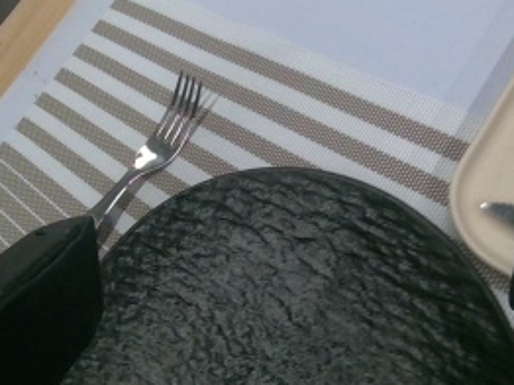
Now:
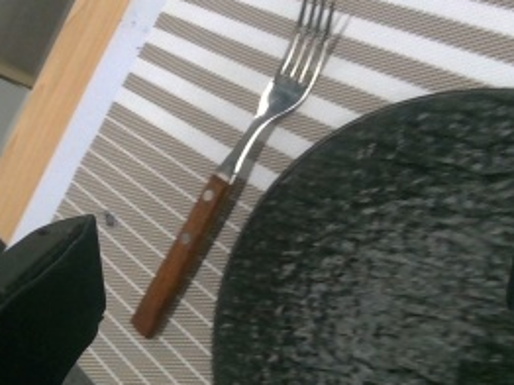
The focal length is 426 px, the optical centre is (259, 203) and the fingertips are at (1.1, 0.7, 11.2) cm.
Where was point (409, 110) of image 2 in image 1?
[244, 179]
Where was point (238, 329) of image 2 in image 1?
[80, 362]
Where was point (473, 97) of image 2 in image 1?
[291, 173]
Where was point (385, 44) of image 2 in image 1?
[242, 122]
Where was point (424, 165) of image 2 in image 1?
[253, 226]
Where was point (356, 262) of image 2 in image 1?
[191, 307]
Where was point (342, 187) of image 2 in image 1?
[186, 239]
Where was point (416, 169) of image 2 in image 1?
[247, 229]
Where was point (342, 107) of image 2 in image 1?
[201, 170]
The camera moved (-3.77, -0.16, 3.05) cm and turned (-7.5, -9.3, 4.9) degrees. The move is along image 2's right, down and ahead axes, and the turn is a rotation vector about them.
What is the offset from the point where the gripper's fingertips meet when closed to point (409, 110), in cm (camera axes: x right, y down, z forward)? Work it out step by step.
Same point in image 1: (244, 179)
Lens distortion: small
With the camera's turn undone = (244, 179) rotated by (7.5, 9.3, -4.9) degrees = (309, 120)
Shift in x = 309 - 409 = -100 px
Pixels from centre = 309 - 259 = 50 px
Depth = (focal length * move right - pixels from centre * move ahead) / shift = (426 * (-3.77) - 50 * 3.05) / (-100) = (-1606.02 - 152.5) / (-100) = -1758.52 / (-100) = 17.6 cm
Right of the camera = (x - centre x) * depth / focal length = (409 - 259) * 17.6 / 426 = 6.2 cm
Down from the camera = (y - centre y) * depth / focal length = (110 - 203) * 17.6 / 426 = -3.8 cm
Offset = (right, down, depth) - fingertips = (6.2, -3.8, 17.6) - (1.1, 0.7, 11.2) = (5.1, -4.5, 6.4) cm
Is that point where the fingertips would close? no
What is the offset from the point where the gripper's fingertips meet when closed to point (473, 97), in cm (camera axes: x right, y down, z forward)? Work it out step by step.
Same point in image 1: (291, 173)
Lens distortion: small
With the camera's turn undone = (291, 173) rotated by (7.5, 9.3, -4.9) degrees = (358, 109)
Shift in x = 358 - 473 = -115 px
Pixels from centre = 358 - 259 = 99 px
Depth = (focal length * move right - pixels from centre * move ahead) / shift = (426 * (-3.77) - 99 * 3.05) / (-115) = (-1606.02 - 301.95) / (-115) = -1907.97 / (-115) = 16.6 cm
Right of the camera = (x - centre x) * depth / focal length = (473 - 259) * 16.6 / 426 = 8.3 cm
Down from the camera = (y - centre y) * depth / focal length = (97 - 203) * 16.6 / 426 = -4.1 cm
Offset = (right, down, depth) - fingertips = (8.3, -4.1, 16.6) - (1.1, 0.7, 11.2) = (7.2, -4.8, 5.4) cm
Is that point where the fingertips would close? no
